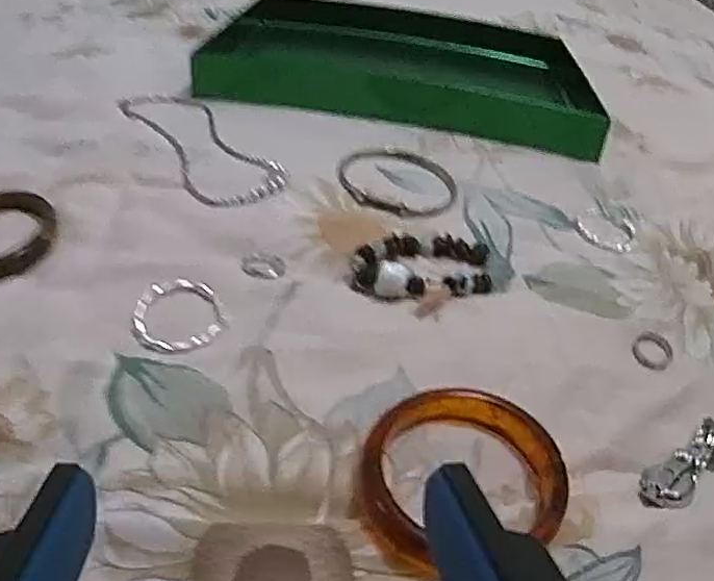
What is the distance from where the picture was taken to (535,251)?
334 mm

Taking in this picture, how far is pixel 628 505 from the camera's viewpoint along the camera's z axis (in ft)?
0.710

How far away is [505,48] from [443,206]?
0.317m

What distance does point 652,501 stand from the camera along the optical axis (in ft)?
0.718

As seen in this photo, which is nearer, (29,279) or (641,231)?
(29,279)

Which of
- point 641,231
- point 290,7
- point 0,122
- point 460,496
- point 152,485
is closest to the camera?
point 460,496

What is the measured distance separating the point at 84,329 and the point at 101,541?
0.103m

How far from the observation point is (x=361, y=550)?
0.632 ft

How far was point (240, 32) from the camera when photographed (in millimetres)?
530

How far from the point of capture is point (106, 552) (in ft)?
0.602

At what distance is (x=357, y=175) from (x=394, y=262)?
8.1 cm

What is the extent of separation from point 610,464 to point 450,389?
71mm

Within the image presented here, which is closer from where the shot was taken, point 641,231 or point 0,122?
point 641,231

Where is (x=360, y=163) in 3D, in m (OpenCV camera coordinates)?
(0.003, -0.077, 0.385)

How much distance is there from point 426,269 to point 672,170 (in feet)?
0.814

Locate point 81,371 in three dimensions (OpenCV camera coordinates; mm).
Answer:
(-110, 33, 239)

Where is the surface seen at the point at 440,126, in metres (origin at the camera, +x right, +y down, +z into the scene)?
(0.059, -0.112, 0.429)

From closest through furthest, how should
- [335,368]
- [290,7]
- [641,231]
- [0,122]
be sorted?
[335,368], [641,231], [0,122], [290,7]

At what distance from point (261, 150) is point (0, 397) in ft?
0.731

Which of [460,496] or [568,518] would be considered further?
[568,518]

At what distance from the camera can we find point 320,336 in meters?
0.266

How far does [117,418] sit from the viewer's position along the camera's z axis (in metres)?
0.224

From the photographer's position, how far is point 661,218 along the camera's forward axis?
0.377m
